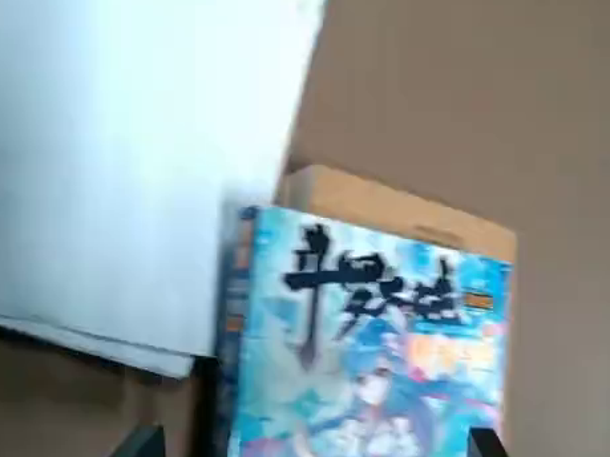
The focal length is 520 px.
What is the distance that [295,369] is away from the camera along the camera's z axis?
188 millimetres

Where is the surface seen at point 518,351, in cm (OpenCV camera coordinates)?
(15.0, 8.6, 34.5)

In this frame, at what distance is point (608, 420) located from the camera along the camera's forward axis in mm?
434

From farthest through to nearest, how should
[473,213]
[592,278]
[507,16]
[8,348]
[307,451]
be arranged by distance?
[592,278], [507,16], [473,213], [307,451], [8,348]

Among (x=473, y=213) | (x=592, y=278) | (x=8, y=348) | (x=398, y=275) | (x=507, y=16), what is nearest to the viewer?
(x=8, y=348)

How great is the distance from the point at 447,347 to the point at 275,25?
16.3cm

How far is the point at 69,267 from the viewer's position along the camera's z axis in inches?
6.83

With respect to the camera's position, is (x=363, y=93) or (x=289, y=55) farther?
(x=363, y=93)

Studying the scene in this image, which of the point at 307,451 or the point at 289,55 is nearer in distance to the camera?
the point at 307,451

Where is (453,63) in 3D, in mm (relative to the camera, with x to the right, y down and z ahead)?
(92, -101, 318)

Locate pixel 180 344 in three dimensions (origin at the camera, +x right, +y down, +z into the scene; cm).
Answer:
(-4.6, 4.3, 19.2)

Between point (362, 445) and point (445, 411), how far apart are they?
0.05 metres

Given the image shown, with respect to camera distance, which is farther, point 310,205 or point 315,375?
point 310,205

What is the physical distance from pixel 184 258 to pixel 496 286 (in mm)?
152

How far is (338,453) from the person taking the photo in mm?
195

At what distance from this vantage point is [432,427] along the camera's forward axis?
8.83 inches

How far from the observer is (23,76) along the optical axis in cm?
17.1

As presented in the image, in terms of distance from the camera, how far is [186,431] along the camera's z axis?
0.649 ft

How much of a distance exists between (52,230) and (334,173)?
0.11 meters

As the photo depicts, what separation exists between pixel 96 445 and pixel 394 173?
18.8 cm

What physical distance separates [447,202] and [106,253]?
19.8cm

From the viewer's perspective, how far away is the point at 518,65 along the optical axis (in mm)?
367

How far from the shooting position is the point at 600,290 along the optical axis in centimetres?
43.5
